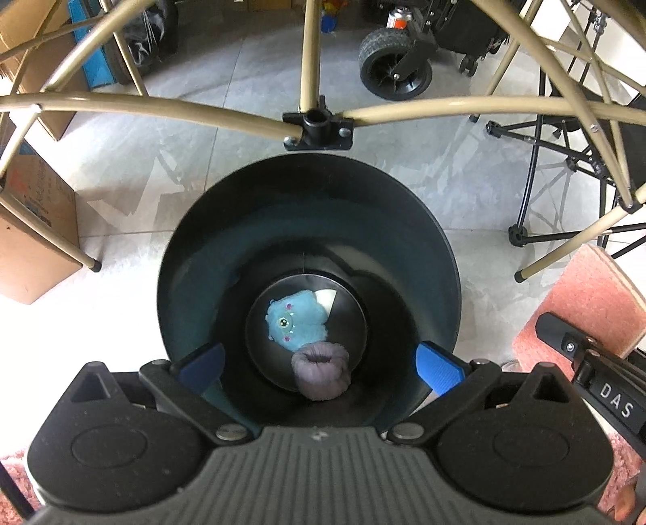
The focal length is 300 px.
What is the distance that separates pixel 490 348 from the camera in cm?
46.6

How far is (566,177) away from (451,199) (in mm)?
468

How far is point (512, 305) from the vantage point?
493 mm

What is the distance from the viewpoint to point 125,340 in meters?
0.43

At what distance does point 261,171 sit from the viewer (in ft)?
0.77

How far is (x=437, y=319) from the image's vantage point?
0.23m

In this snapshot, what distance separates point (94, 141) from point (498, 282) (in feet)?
3.28

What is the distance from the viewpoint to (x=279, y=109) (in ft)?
1.99

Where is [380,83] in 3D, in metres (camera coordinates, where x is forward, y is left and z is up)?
(0.596, -0.136, 0.433)

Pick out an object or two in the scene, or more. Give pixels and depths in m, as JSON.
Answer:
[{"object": "rolled grey-purple sock", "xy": [321, 371], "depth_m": 0.361}, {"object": "blue fuzzy monster toy", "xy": [296, 321], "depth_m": 0.418}, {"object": "black joint", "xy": [318, 129], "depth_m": 0.188}, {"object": "black round trash bin", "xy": [250, 226], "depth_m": 0.278}]

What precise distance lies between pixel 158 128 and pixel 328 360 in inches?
24.83

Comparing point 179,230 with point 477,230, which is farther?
point 477,230

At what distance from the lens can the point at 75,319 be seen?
436mm

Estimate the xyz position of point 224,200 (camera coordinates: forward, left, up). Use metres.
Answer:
(0.233, 0.079, 0.057)

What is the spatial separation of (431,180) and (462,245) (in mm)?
149

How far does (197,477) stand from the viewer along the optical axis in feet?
0.14

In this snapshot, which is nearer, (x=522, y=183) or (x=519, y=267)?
(x=519, y=267)

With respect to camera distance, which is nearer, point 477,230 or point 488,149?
point 477,230
